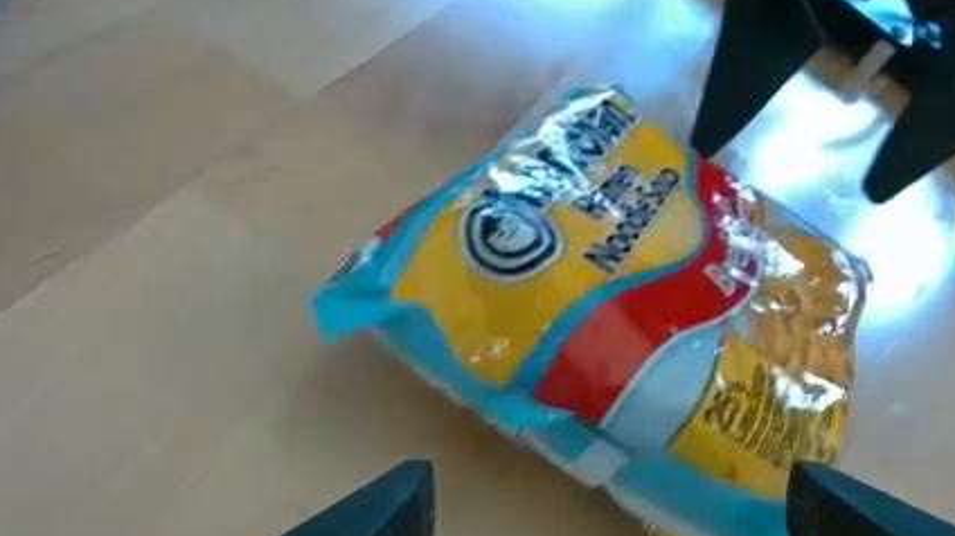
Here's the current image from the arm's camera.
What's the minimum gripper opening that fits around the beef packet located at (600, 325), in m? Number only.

0.108

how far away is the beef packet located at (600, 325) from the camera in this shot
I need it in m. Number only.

0.156

